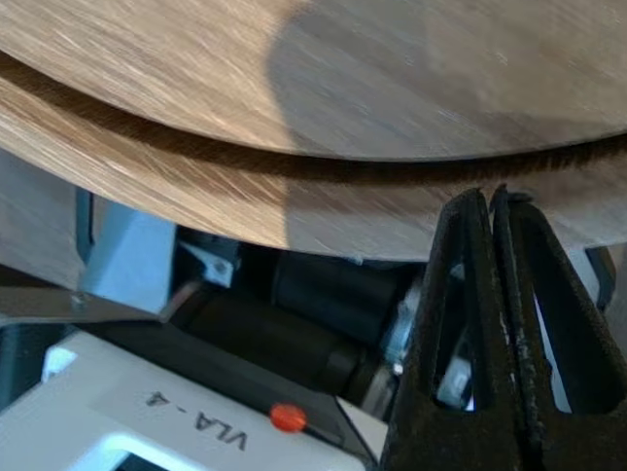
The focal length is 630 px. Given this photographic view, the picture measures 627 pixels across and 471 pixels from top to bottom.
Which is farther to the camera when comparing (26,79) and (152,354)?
(152,354)

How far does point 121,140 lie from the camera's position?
0.17 metres

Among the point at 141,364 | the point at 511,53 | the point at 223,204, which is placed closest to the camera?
the point at 511,53

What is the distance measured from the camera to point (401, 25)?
0.390 feet

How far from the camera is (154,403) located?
384 mm

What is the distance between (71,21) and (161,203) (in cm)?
4.8

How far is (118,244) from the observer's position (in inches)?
27.71

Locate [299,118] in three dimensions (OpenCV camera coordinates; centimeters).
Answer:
(-0.3, -2.7, 14.6)

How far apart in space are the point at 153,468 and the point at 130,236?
11.94 inches

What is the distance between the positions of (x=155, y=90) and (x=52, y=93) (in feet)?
0.11

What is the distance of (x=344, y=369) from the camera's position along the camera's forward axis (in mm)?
477

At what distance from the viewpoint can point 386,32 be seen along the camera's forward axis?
12.1 cm

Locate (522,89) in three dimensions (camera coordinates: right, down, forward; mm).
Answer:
(41, -29, 117)

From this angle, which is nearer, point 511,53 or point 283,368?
point 511,53

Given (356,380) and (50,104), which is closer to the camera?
(50,104)

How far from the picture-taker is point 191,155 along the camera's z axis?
6.47 inches

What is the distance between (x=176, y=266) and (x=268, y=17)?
57.5 cm

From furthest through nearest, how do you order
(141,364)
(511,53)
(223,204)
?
(141,364)
(223,204)
(511,53)

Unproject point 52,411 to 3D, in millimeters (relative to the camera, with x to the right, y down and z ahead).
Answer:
(-137, 94, 363)

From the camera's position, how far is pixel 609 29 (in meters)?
0.10

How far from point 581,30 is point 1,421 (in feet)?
1.14

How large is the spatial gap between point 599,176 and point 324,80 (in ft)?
0.20

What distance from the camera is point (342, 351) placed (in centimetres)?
49.8
